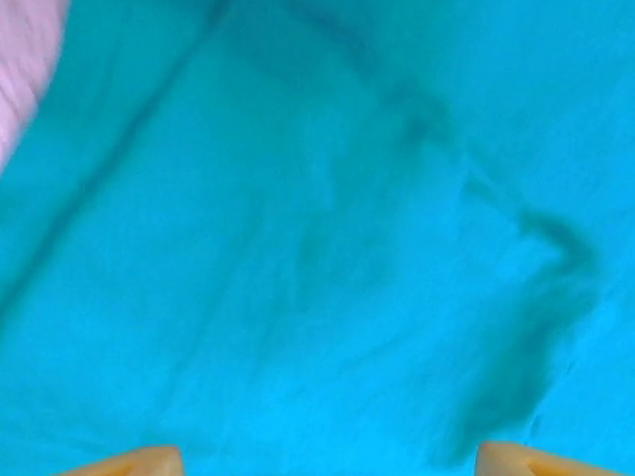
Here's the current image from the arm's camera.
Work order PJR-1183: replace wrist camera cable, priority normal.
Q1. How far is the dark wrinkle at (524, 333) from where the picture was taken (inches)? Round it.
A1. 8

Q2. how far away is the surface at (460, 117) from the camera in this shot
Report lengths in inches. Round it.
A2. 7

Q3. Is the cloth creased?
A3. Yes, it has creases.

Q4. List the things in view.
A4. There is blue cloth, some pinkish material and two gripper tips.

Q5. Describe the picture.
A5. A close view of wrinkled bright blue fabric, with a patch of pinkish material at the upper left and two orange-tan gripper tips at the bottom edge.

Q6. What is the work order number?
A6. The work order number is PJR-1183.

